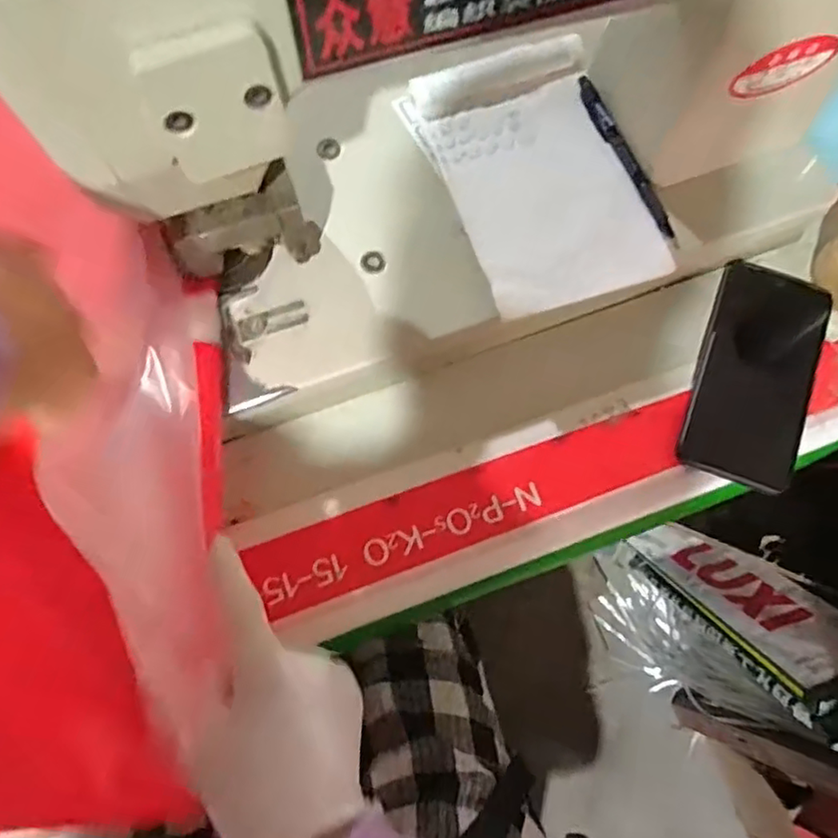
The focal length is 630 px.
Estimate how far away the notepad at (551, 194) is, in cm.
44.2
